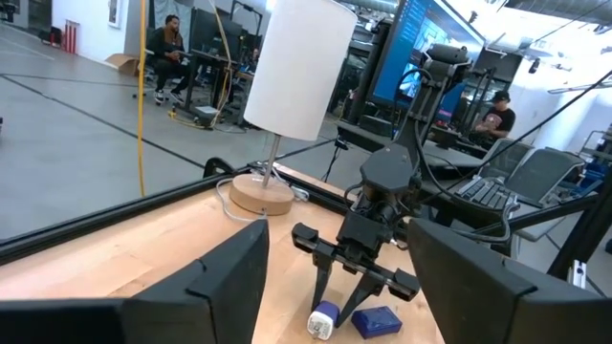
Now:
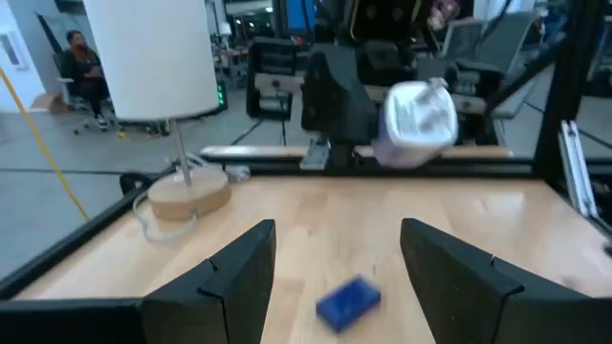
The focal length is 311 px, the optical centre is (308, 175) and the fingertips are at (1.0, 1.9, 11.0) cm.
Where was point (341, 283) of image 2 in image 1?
[372, 307]
